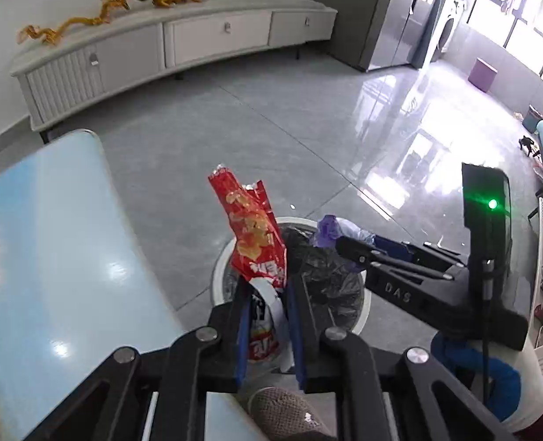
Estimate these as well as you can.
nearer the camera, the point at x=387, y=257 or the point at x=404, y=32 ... the point at x=387, y=257
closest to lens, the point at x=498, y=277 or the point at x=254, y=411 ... the point at x=498, y=277
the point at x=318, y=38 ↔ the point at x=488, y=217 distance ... 178.2 cm
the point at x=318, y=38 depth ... 144.1 cm
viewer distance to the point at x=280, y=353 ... 11.1 cm
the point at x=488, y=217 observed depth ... 11.4 cm
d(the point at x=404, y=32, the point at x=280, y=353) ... 219.3 cm
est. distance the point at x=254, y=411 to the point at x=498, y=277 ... 52.0 cm
